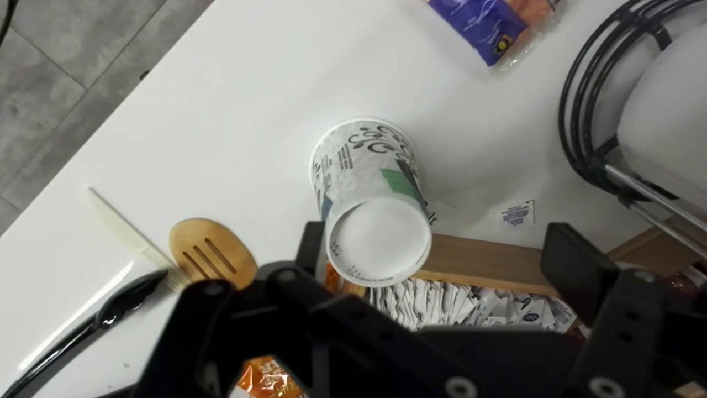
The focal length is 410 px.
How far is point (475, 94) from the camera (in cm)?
30.9
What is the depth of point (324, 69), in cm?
29.4
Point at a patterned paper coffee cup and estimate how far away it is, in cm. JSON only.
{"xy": [364, 174], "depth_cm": 24.3}
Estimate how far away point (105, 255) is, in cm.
34.7
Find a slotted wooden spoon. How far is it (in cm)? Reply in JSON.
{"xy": [212, 256], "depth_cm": 35.0}
